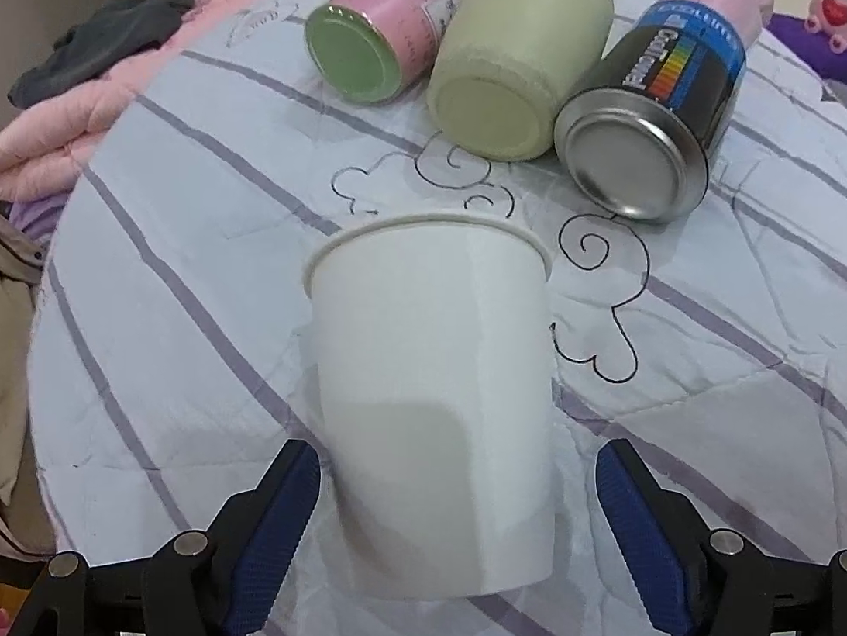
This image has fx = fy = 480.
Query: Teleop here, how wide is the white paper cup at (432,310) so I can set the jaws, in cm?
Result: That'd be about 5.7cm.
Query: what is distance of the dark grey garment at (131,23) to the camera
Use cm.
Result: 64.6cm or so.
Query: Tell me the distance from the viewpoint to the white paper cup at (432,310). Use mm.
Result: Estimated at 107mm.
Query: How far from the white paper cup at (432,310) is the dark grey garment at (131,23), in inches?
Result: About 40.1in.
